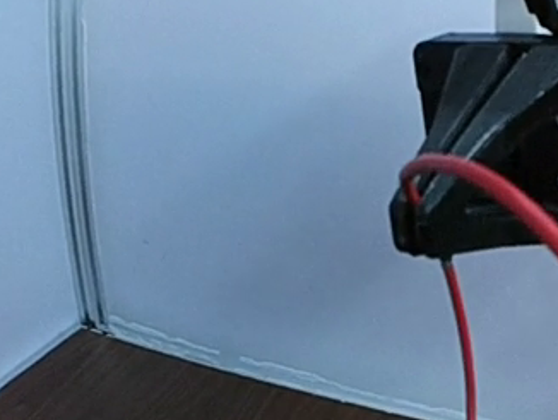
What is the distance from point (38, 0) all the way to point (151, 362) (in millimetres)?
460

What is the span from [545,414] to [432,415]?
13.2 centimetres

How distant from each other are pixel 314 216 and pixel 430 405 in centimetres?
25.9

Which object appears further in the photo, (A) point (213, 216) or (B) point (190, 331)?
(B) point (190, 331)

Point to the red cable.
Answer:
[471, 391]

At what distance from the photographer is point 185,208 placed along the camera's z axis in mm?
688

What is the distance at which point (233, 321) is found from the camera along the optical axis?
0.71 meters

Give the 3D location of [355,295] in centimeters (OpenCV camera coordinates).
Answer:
(8.3, 9.4, 62.4)

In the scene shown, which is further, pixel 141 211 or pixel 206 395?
pixel 141 211

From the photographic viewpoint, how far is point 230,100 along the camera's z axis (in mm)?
622

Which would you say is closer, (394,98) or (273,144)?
(394,98)

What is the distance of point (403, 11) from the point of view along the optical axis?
0.52 metres

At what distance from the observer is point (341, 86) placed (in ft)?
1.85

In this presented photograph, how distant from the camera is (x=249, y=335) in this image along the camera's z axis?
2.311 feet

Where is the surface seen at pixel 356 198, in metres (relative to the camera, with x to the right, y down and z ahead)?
(0.080, -0.012, 0.590)

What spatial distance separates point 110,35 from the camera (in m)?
0.67

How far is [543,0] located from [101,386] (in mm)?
608

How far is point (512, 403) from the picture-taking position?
576 mm
